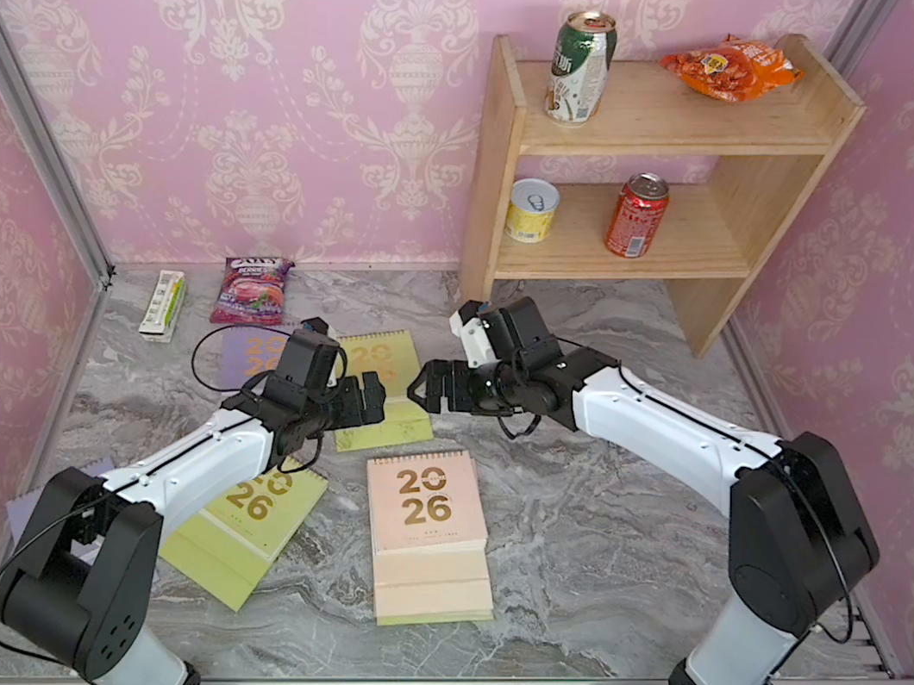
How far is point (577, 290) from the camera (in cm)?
119.7
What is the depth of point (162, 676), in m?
0.620
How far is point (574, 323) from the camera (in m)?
1.149
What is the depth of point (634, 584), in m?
0.859
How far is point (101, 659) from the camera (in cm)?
45.9
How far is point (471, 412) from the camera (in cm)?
79.6
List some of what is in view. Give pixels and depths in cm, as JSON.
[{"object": "green white gum box", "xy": [160, 316], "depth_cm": 109.5}]
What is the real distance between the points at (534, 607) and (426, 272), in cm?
62.3
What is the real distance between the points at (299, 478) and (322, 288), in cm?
39.3
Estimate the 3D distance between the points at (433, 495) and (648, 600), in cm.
31.2
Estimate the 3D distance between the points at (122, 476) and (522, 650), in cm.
57.0
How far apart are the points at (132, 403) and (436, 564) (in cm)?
54.8
